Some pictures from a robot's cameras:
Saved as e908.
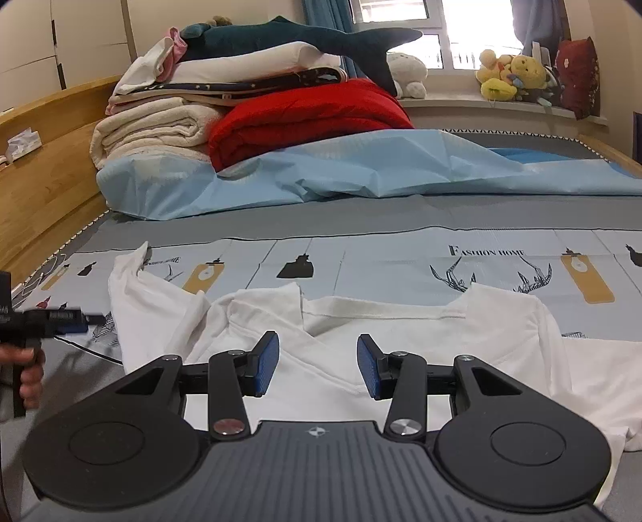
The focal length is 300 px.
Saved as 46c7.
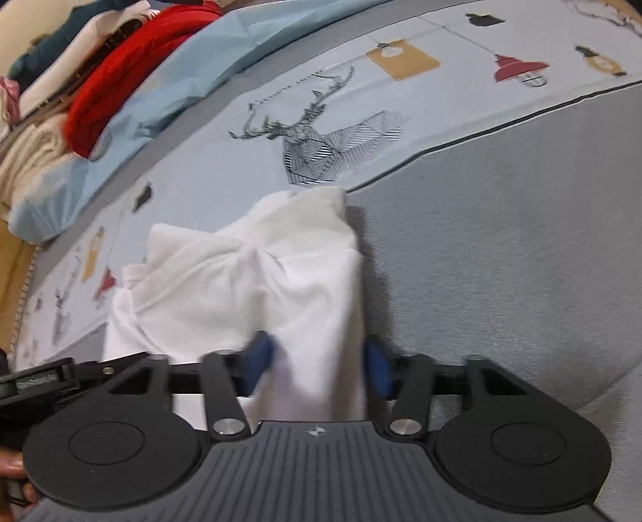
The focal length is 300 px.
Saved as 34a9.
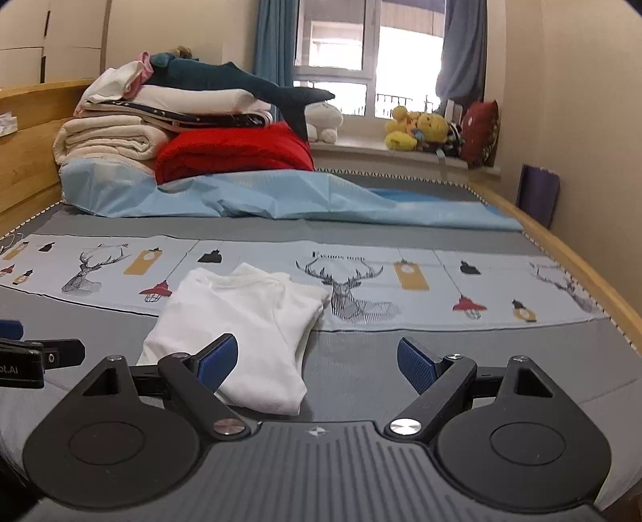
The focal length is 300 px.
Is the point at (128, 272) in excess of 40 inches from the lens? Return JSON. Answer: {"answer": false}
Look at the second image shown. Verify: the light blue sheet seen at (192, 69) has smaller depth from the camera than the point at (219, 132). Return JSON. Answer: {"answer": false}
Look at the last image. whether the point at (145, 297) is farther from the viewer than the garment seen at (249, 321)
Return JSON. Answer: {"answer": true}
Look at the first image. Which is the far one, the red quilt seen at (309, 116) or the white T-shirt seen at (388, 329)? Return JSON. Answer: {"answer": "red quilt"}
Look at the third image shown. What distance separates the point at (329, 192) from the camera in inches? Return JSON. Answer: {"answer_in": 35.1}
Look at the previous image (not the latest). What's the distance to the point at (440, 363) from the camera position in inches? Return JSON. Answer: {"answer_in": 5.9}
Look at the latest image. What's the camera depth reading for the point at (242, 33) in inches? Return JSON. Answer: {"answer_in": 53.7}
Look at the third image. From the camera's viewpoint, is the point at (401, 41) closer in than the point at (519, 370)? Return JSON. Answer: {"answer": false}
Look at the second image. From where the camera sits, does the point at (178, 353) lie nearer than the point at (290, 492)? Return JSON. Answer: {"answer": false}
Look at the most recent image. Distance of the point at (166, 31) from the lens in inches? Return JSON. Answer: {"answer_in": 42.7}
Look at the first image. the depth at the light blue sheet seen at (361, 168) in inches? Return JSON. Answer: {"answer_in": 25.8}
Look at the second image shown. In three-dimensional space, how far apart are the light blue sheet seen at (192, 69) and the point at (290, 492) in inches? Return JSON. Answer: {"answer_in": 29.5}
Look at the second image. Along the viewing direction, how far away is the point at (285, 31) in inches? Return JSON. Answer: {"answer_in": 18.2}
